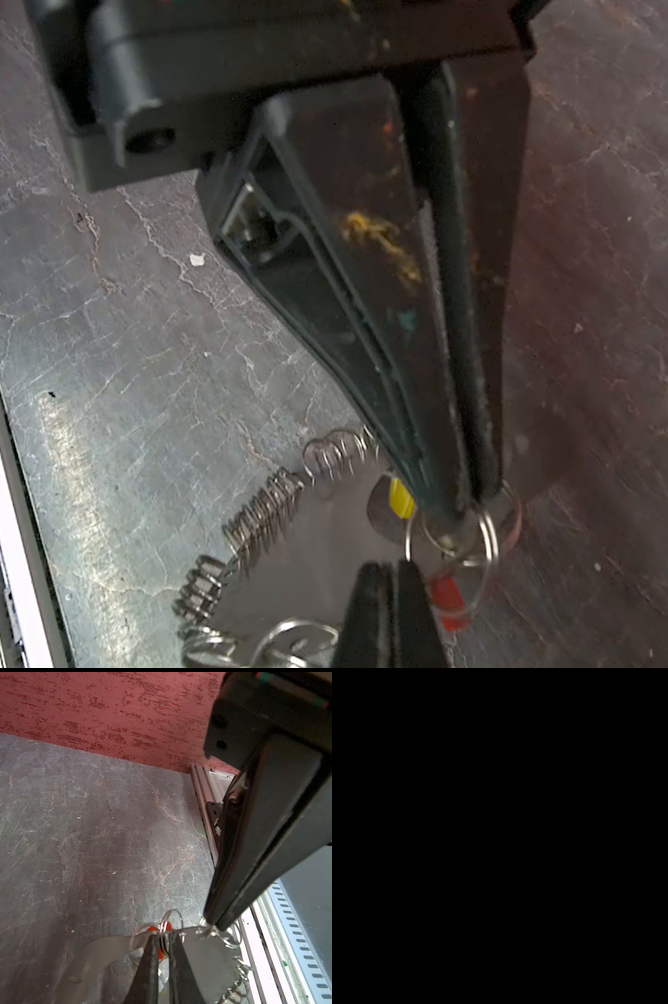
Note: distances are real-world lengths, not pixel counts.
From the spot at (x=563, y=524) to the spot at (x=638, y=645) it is 55 mm.
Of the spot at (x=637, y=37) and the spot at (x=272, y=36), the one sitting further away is the spot at (x=637, y=37).
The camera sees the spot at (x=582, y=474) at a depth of 277 mm.
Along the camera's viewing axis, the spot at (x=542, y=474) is 278 mm out.
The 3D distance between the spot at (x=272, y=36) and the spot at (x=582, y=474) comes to 260 mm.
